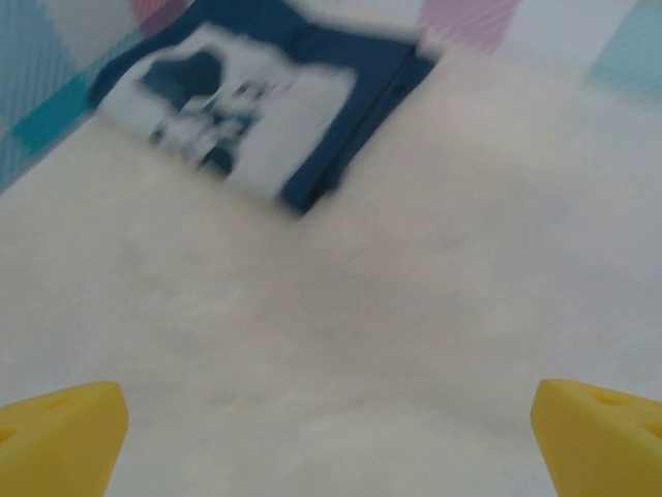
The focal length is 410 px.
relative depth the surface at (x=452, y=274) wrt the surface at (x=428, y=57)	-0.107 m
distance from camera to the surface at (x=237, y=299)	0.266 m
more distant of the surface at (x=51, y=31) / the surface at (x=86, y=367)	The surface at (x=51, y=31)
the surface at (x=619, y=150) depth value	0.340 m
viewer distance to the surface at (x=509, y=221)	0.302 m
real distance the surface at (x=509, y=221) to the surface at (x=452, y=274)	0.067 m
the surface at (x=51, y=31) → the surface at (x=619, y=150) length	0.497 m
